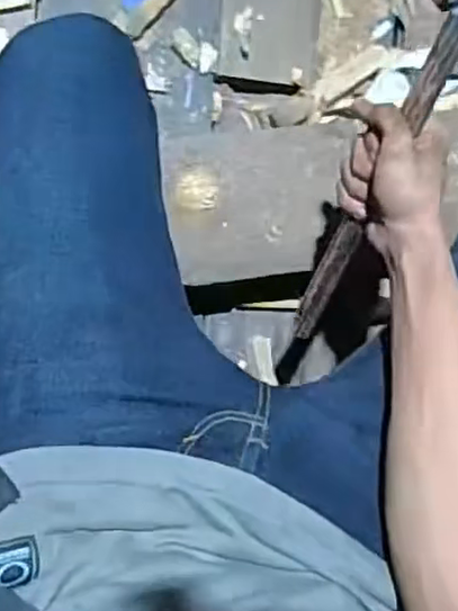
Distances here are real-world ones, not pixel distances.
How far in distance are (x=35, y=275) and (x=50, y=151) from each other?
0.09 m

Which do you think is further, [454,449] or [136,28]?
[136,28]

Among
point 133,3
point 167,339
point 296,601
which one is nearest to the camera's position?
point 296,601

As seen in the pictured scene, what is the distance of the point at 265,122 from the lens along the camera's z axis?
30.49 inches

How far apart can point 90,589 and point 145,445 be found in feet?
0.29

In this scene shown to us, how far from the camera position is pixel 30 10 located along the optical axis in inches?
28.59

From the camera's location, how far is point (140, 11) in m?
0.73

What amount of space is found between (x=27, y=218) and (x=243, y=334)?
1.127 feet

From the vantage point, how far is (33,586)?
15.46 inches

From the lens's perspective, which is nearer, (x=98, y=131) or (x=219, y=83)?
(x=98, y=131)

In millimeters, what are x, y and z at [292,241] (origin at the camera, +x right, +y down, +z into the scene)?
(60, -62, 689)

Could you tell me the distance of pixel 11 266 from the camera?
1.510 ft

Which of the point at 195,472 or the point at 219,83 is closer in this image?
the point at 195,472

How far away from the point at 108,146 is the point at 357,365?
244 mm

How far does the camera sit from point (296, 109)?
0.77 meters

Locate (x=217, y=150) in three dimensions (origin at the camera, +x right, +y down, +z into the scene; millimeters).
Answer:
(-11, -154, 698)

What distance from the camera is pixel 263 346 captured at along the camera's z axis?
0.75 metres

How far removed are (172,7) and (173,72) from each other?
2.72 inches

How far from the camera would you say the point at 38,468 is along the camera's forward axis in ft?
1.44

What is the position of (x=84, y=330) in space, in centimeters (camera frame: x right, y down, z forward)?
(-9.3, 1.6, 45.9)

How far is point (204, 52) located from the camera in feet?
2.46

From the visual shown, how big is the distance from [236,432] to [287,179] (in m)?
0.31

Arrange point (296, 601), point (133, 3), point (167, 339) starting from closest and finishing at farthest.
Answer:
point (296, 601) → point (167, 339) → point (133, 3)
